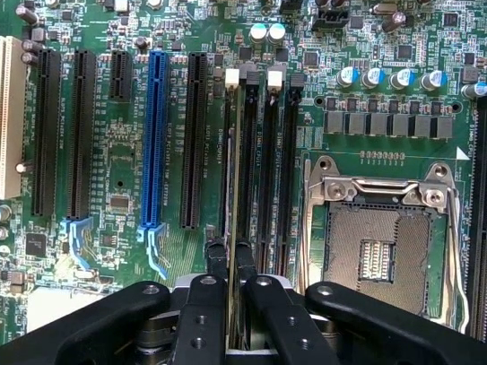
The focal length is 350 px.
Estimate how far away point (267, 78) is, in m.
0.168
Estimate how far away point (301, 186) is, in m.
0.181
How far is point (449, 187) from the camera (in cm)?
17.0
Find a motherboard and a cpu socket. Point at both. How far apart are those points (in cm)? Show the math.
Motherboard: pixel (119, 158), depth ~ 19.3 cm
Cpu socket: pixel (378, 249), depth ~ 17.6 cm
Difference in the image plane ~ 14.1 cm
Depth difference = 19.3 - 17.6 = 1.7 cm
Total distance = sqrt(difference in the image plane**2 + depth difference**2) = sqrt(14.1**2 + 1.7**2) = 14.2 cm
